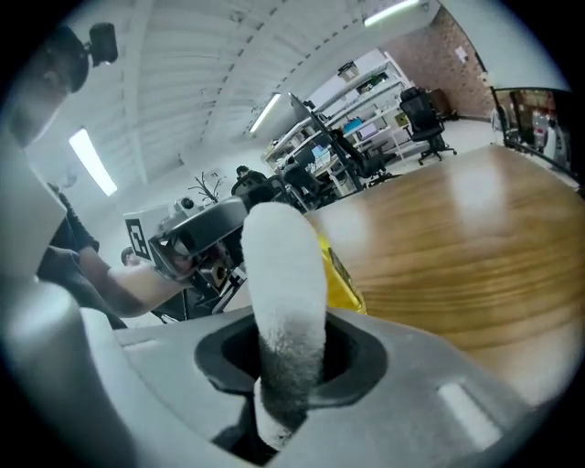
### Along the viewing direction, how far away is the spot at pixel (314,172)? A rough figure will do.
2.44 m

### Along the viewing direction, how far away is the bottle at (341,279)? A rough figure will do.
0.15 m

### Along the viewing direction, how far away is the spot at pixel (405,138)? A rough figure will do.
2.65 m

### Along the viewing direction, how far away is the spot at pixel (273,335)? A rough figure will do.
0.06 m

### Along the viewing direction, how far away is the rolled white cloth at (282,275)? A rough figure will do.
0.07 m

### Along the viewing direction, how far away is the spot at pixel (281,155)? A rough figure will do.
3.85 m

